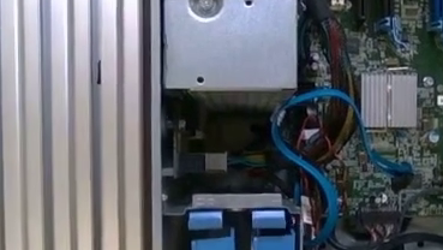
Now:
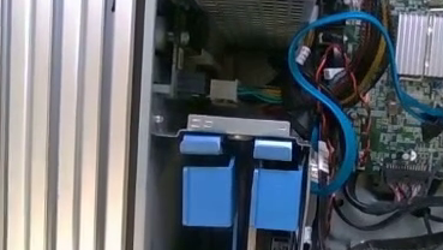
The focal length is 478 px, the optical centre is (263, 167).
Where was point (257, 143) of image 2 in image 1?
[254, 215]
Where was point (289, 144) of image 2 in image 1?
[282, 213]
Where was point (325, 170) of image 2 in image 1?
[309, 222]
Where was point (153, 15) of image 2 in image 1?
[158, 113]
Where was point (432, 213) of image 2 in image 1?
[406, 249]
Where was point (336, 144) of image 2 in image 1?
[317, 198]
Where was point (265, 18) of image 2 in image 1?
[249, 99]
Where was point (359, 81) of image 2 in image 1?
[333, 142]
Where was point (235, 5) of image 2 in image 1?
[225, 95]
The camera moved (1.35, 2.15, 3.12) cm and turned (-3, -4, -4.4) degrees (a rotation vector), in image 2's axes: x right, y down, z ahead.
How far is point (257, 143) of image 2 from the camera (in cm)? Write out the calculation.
Match in image 1: (254, 215)
Lens distortion: small
Without the rotation = (254, 215) rotated by (3, 4, 4.4) degrees = (285, 190)
Parallax in y = 190 - 143 = 47 px
Pixels from centre = 190 - 167 = 23 px
Depth = (focal length * move down - pixels from centre * move ahead) / parallax = (478 * 2.15 - 23 * 3.12) / 47 = (1027.7 - 71.76) / 47 = 955.94 / 47 = 20.3 cm
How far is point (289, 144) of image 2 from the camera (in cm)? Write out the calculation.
Match in image 1: (282, 213)
Lens distortion: small
Without the rotation = (282, 213) rotated by (3, 4, 4.4) degrees = (313, 191)
Parallax in y = 191 - 144 = 47 px
Pixels from centre = 191 - 167 = 24 px
Depth = (focal length * move down - pixels from centre * move ahead) / parallax = (478 * 2.15 - 24 * 3.12) / 47 = (1027.7 - 74.88) / 47 = 952.82 / 47 = 20.3 cm
